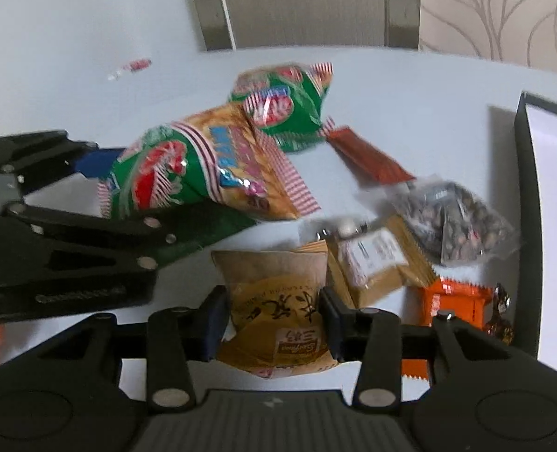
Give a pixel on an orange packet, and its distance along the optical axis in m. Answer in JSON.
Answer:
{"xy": [458, 303], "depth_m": 0.204}

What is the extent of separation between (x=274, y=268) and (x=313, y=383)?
3.99 inches

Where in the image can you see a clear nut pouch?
(453,219)

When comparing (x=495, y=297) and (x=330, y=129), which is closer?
(x=495, y=297)

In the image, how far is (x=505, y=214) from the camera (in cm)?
27.8

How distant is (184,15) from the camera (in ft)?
1.917

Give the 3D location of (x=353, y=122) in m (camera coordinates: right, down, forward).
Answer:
(0.085, -0.116, 0.380)

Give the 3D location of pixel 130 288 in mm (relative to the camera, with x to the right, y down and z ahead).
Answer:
(-53, 23, 118)

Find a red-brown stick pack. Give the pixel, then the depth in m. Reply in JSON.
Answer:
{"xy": [369, 158], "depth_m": 0.321}

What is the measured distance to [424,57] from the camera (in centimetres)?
44.7

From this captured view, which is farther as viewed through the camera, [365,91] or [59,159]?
[365,91]

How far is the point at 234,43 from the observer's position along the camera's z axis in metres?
0.590

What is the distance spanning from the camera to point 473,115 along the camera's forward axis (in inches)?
14.23

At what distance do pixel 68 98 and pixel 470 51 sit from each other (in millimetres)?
743

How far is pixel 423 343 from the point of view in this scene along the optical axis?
8.7 cm

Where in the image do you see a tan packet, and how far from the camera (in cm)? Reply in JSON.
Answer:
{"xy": [276, 294], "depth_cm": 12.8}

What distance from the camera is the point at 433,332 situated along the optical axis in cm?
8.4

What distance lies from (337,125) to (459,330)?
331 millimetres

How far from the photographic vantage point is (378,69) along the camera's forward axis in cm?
44.0

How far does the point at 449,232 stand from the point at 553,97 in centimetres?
35.1

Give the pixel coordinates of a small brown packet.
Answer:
(374, 261)
